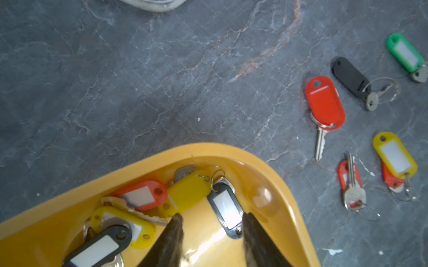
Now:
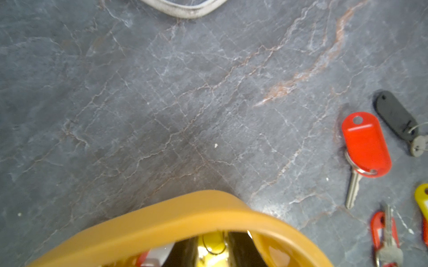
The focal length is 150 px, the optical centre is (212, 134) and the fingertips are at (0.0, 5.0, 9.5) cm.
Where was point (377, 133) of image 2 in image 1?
[332, 92]
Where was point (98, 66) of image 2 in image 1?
[89, 62]
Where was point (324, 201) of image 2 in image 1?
[297, 156]
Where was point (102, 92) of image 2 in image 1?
[95, 83]
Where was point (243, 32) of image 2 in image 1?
[212, 19]
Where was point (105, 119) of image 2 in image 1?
[101, 107]
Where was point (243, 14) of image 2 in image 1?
[210, 3]
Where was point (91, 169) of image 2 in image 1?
[94, 150]
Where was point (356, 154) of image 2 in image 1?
[317, 112]
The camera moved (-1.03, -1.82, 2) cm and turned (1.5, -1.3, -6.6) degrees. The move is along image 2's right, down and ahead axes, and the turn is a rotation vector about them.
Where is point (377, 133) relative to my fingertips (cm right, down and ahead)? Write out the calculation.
In image 1: (332, 92)
Lens distortion: small
Without the rotation = (332, 92) rotated by (-1.5, 1.3, 6.6) degrees = (341, 110)
Parallax in x = 341 - 377 = -36 px
Pixels from centre = 341 - 212 = 129 px
Depth = (focal length * move right - pixels from centre * move ahead) / parallax = (150 * (-1.03) - 129 * 2) / (-36) = (-154.5 - 258) / (-36) = -412.5 / (-36) = 11.5 cm
Right of the camera = (x - centre x) * depth / focal length = (377 - 212) * 11.5 / 150 = 12.7 cm
Down from the camera = (y - centre y) * depth / focal length = (133 - 134) * 11.5 / 150 = -0.1 cm
Offset = (right, down, depth) - fingertips = (12.7, -0.1, 11.5) - (0.0, 5.0, 9.5) = (12.7, -5.1, 2.0) cm
Between the fingers? no
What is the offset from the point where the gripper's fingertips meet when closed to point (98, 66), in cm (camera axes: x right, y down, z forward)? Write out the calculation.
In image 1: (89, 62)
Lens distortion: small
Without the rotation = (89, 62) rotated by (-1.5, 1.3, 6.6) degrees = (105, 55)
Parallax in y = 55 - 66 = -11 px
Pixels from centre = 55 - 134 = -79 px
Depth = (focal length * move down - pixels from centre * move ahead) / parallax = (150 * (-1.82) - (-79) * 2) / (-11) = (-273 - (-158)) / (-11) = -115 / (-11) = 10.5 cm
Right of the camera: about -8.0 cm
Down from the camera: about -4.5 cm
Offset = (right, down, depth) - fingertips = (-8.0, -4.5, 10.5) - (0.0, 5.0, 9.5) = (-8.0, -9.5, 1.0) cm
Between the fingers? no
